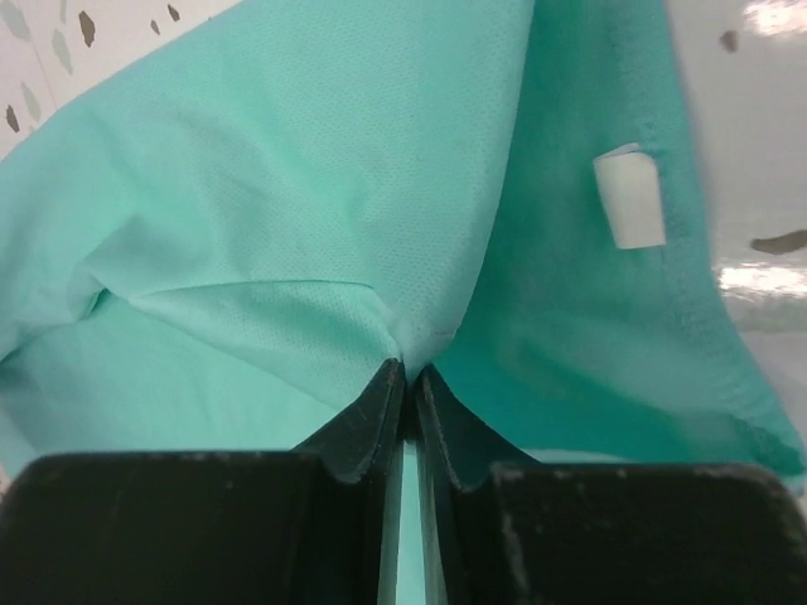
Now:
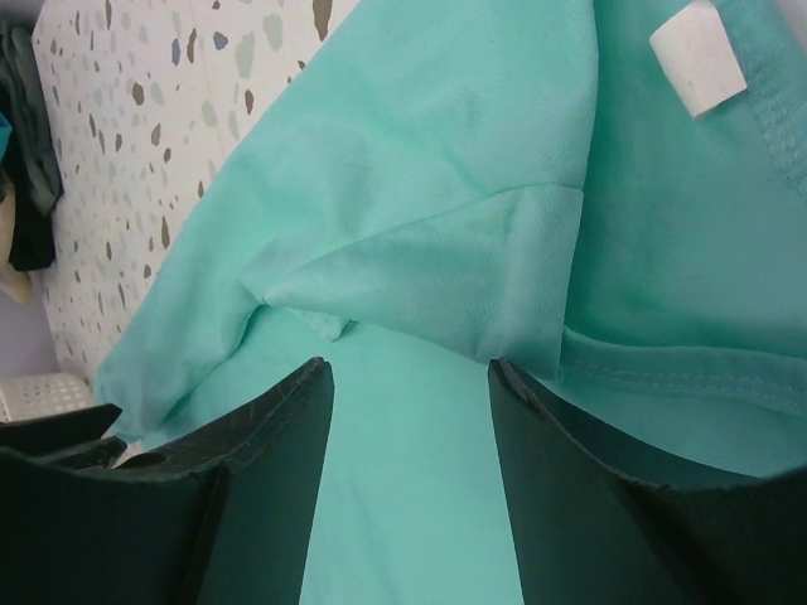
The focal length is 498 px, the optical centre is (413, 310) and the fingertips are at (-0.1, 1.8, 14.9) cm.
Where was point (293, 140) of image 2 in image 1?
[166, 125]
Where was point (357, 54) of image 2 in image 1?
[259, 57]
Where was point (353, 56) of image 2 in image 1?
[254, 56]
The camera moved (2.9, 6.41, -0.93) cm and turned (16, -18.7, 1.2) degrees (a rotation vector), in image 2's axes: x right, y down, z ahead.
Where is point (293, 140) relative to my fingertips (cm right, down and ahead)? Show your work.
Match in image 1: (166, 125)
Lens distortion: small
Without the rotation = (166, 125) rotated by (-16, 18.7, -1.2) degrees = (353, 285)
Parallax in y = 285 - 140 = 145 px
Pixels from centre = 285 - 310 = -25 px
Depth = (focal length · move down - pixels from centre · move ahead) / parallax = (498 · 6.41 - (-25) · (-0.93)) / 145 = (3192.18 - 23.25) / 145 = 3168.93 / 145 = 21.9 cm
Right of the camera = (x - centre x) · depth / focal length = (293 - 413) · 21.9 / 498 = -5.3 cm
Down from the camera = (y - centre y) · depth / focal length = (140 - 310) · 21.9 / 498 = -7.5 cm
From the fingertips = (right, down, depth) - fingertips = (-5.3, -7.5, 21.9) - (-0.1, 1.8, 14.9) = (-5.2, -9.3, 7.0) cm
Between the fingers? no
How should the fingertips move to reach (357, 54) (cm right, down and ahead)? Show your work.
Match in image 1: (259, 57)
Lens distortion: small
Without the rotation = (259, 57) rotated by (-16, 18.7, -1.2) degrees = (430, 223)
Parallax in y = 223 - 54 = 169 px
Pixels from centre = 223 - 310 = -87 px
Depth = (focal length · move down - pixels from centre · move ahead) / parallax = (498 · 6.41 - (-87) · (-0.93)) / 169 = (3192.18 - 80.91) / 169 = 3111.27 / 169 = 18.4 cm
Right of the camera = (x - centre x) · depth / focal length = (357 - 413) · 18.4 / 498 = -2.1 cm
Down from the camera = (y - centre y) · depth / focal length = (54 - 310) · 18.4 / 498 = -9.5 cm
From the fingertips = (right, down, depth) - fingertips = (-2.1, -9.5, 18.4) - (-0.1, 1.8, 14.9) = (-2.0, -11.3, 3.5) cm
Between the fingers? no
